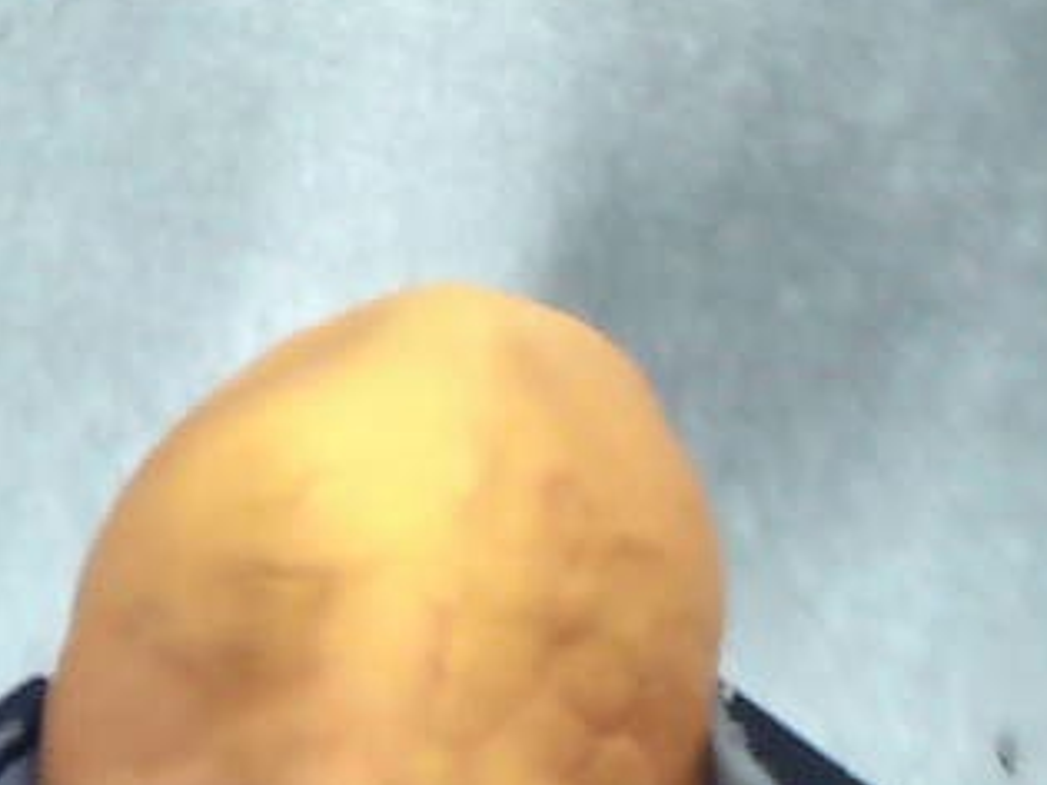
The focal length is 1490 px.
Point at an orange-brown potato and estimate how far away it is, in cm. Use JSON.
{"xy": [370, 780], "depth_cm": 9.3}
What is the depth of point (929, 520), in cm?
24.3
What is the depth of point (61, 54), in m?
0.258
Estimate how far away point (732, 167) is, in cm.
24.5
